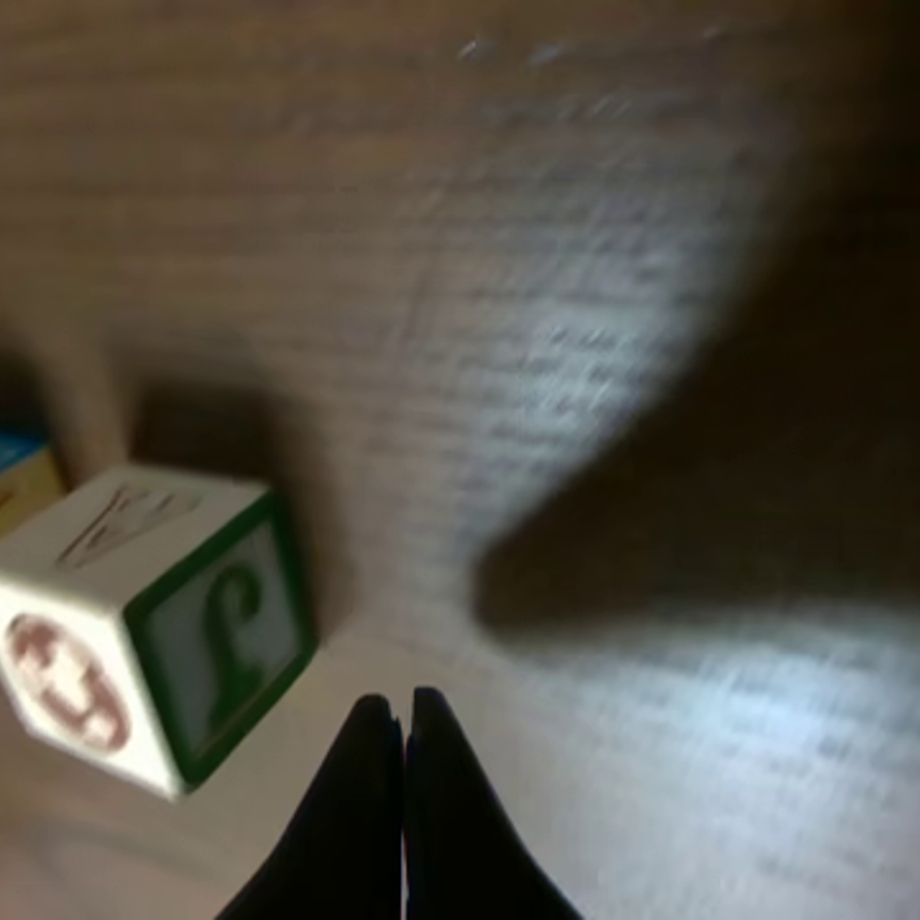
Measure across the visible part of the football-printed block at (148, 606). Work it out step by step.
Physical size ~ 4.1 cm
Endpoints: (74, 492), (236, 743)
Apparent size = sqrt((236 - 74)**2 + (743 - 492)**2) = 299 px
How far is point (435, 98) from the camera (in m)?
0.076
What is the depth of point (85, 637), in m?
0.095
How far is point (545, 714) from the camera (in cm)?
10.5
